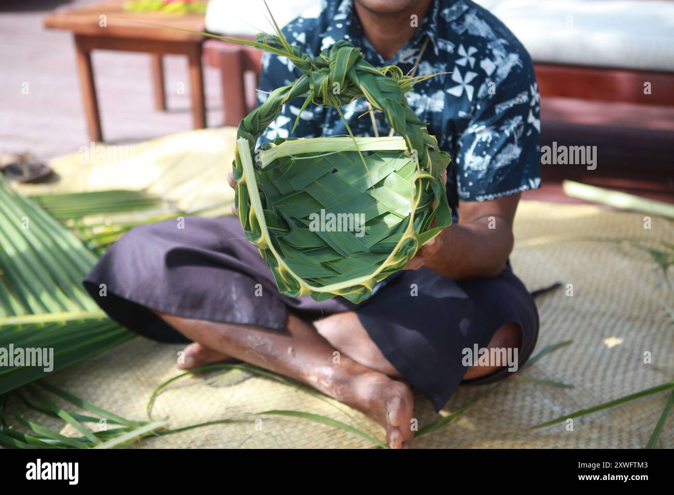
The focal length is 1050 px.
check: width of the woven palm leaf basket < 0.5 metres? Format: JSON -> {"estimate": true}
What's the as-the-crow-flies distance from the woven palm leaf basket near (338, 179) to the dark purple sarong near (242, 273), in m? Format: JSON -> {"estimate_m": 0.31}
